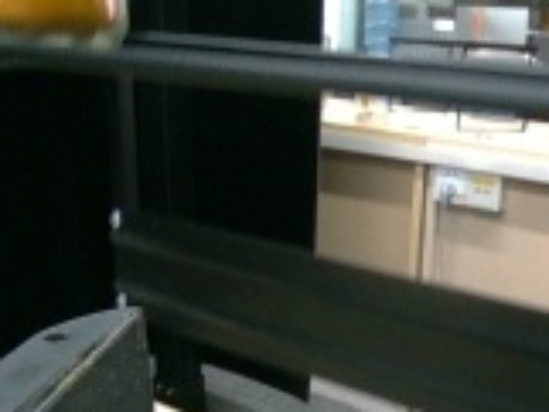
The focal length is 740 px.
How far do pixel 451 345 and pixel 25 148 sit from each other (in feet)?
3.645

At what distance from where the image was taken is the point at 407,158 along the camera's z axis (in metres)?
1.478

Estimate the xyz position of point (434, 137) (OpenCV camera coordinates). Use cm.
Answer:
(32.7, -13.9, 150.1)

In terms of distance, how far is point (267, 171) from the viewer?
1.425 m

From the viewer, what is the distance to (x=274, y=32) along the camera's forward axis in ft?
4.334

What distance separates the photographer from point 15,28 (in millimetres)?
292

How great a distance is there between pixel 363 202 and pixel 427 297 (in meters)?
1.310

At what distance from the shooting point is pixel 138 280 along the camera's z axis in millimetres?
403

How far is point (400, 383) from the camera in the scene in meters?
0.295

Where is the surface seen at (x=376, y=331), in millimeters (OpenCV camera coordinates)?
(42, 52, 301)

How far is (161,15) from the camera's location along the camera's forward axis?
1324 mm

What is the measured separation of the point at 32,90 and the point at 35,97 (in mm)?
11

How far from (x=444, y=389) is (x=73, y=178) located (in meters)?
1.141

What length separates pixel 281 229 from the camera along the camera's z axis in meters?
1.464

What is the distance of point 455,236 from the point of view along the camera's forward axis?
1484 mm

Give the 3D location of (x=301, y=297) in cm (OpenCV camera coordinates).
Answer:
(1.3, 4.0, 32.7)

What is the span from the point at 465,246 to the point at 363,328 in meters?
1.220
